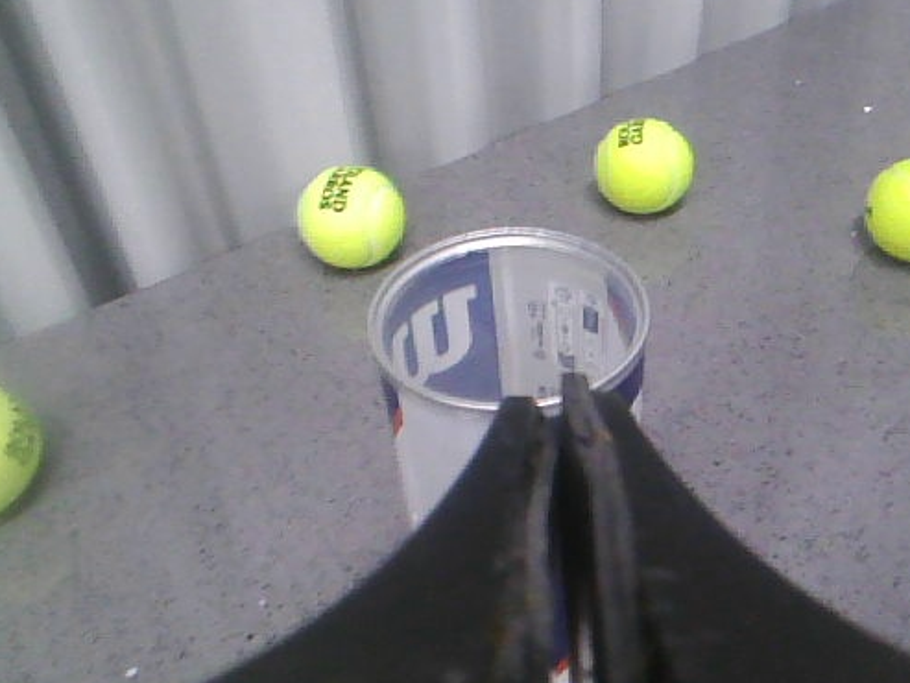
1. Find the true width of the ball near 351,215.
6.6 cm
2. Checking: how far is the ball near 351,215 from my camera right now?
55.9 cm
